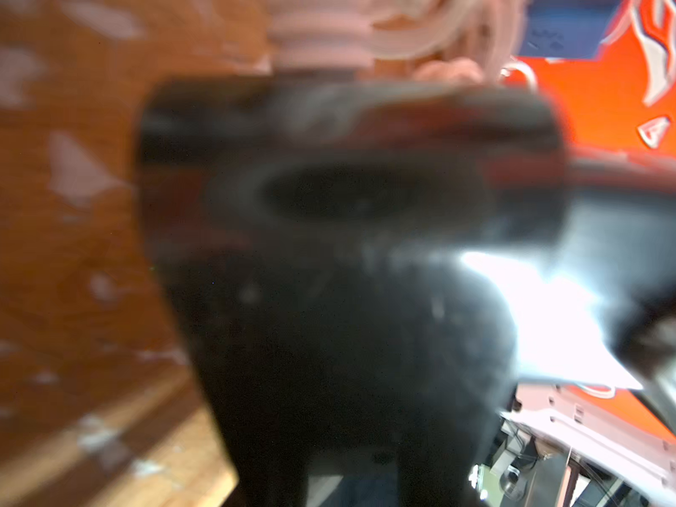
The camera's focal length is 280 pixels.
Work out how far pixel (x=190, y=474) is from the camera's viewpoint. approx. 98 millimetres
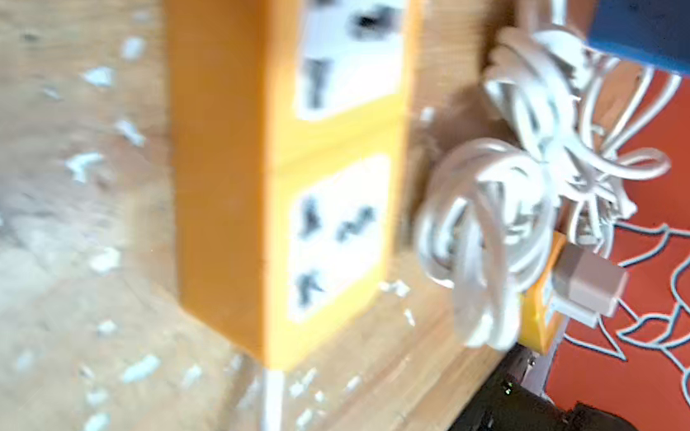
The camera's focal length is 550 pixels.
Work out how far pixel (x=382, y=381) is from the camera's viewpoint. approx. 282 millimetres
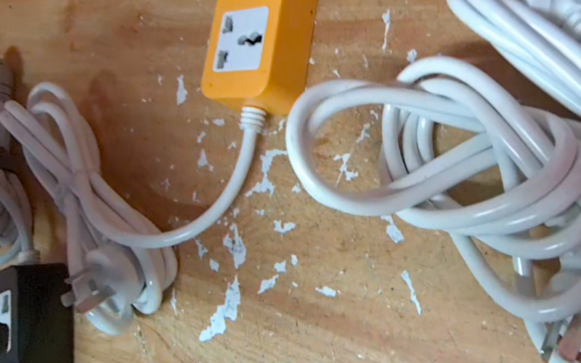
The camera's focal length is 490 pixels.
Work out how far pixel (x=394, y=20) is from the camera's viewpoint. approx. 253 millimetres
